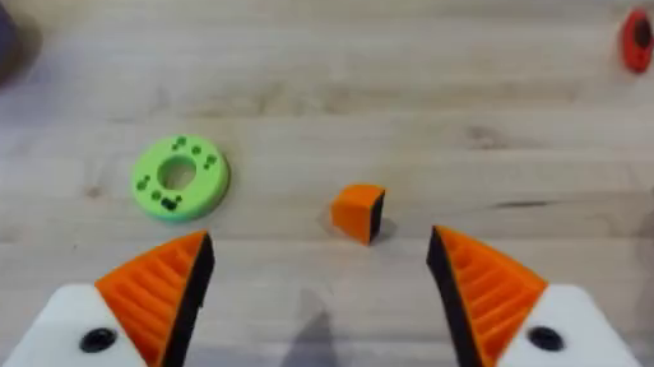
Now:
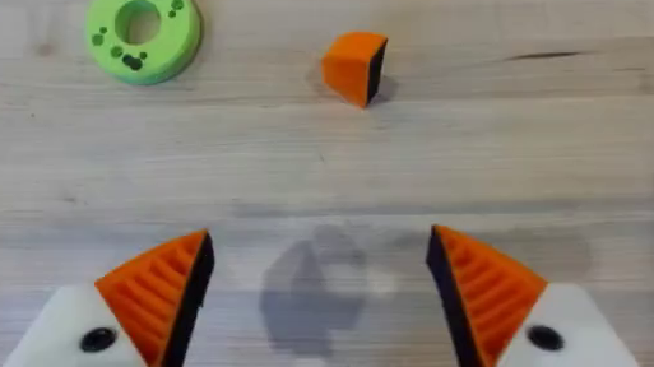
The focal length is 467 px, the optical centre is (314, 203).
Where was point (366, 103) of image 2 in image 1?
[369, 241]
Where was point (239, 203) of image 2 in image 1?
[253, 330]
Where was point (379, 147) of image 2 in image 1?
[382, 281]
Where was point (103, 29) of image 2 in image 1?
[147, 177]
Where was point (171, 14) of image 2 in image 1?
[205, 167]
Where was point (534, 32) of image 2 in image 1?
[512, 185]
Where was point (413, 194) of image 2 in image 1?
[415, 325]
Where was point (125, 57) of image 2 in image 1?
[163, 200]
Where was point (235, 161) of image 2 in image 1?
[251, 291]
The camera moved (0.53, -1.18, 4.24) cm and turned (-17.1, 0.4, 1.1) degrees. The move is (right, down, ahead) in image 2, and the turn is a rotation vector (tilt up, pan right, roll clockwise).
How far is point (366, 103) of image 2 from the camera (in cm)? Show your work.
In image 1: (369, 241)
Lens distortion: small
With the camera's turn undone = (369, 241) rotated by (17.1, -0.4, -1.1) degrees = (366, 99)
Disparity in y = 99 - 103 = -4 px, too small to triangulate
Depth by eye ≈ 35.8 cm
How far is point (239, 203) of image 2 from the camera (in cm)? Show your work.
In image 1: (253, 330)
Lens distortion: small
With the camera's turn undone = (253, 330) rotated by (17.1, -0.4, -1.1) degrees = (253, 189)
Disparity in x = 253 - 239 = 14 px
Pixels from centre = 253 - 314 = -61 px
Depth = (focal length × move right - pixels from centre × move ahead) / disparity = (467 × 0.53 - (-61) × 4.24) / 14 = (247.51 - (-258.64)) / 14 = 506.15 / 14 = 36.2 cm
